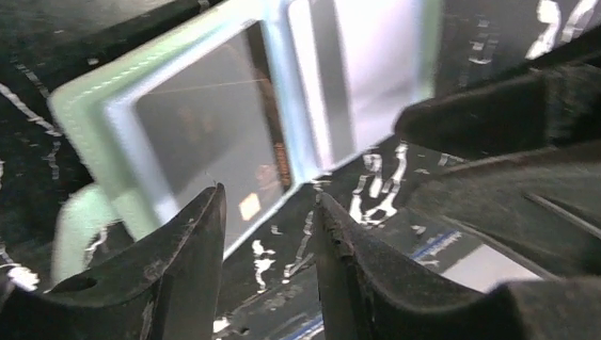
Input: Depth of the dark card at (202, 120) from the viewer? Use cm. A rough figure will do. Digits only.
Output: 15
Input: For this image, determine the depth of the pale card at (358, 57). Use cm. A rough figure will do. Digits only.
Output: 18
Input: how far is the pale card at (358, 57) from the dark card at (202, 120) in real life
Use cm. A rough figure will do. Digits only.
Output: 7
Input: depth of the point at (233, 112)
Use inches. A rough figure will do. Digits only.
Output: 6
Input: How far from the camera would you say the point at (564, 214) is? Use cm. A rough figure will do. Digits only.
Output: 14
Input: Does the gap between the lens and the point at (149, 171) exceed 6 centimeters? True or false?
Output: true
